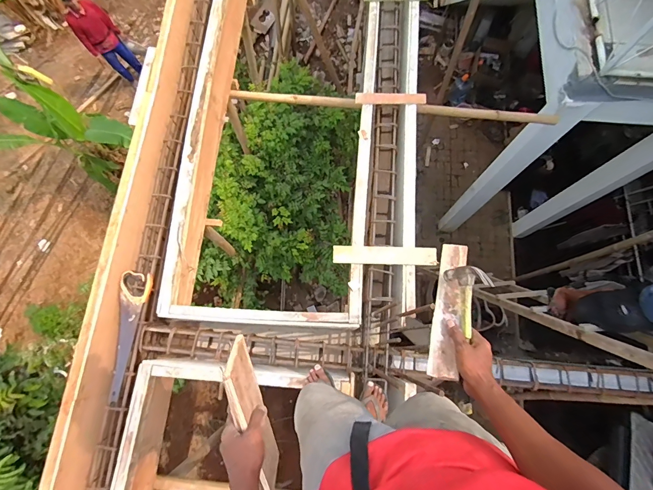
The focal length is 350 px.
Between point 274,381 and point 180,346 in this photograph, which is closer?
point 274,381

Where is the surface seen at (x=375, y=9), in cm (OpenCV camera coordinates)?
(24.7, -119.5, 179.1)

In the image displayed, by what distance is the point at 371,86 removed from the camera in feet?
5.722

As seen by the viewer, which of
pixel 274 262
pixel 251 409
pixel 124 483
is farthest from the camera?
pixel 274 262

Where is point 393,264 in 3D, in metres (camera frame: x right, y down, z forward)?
(0.289, 0.086, 1.515)

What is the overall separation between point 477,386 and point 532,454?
13.1cm

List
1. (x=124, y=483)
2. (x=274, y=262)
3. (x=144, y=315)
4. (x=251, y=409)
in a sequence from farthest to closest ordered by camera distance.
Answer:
(x=274, y=262)
(x=144, y=315)
(x=124, y=483)
(x=251, y=409)

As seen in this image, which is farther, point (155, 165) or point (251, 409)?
point (155, 165)

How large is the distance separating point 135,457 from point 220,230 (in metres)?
1.527

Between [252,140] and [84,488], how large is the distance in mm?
2253

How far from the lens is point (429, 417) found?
72.9 centimetres

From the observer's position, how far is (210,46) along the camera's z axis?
5.801 ft

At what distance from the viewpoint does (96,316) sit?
138.0 cm

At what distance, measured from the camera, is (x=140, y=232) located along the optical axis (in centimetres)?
159.4

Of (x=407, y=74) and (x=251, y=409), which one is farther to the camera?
(x=407, y=74)

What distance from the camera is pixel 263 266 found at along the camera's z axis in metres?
2.665

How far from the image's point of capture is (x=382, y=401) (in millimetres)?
1357

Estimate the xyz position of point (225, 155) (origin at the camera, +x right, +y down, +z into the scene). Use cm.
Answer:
(-78.8, -69.7, 274.6)

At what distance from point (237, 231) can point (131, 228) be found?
102.0cm

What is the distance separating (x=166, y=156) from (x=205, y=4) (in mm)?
884

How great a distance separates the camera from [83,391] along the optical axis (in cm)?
133.6

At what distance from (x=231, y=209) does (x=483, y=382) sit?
228.3 cm

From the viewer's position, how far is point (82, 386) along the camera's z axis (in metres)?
1.333
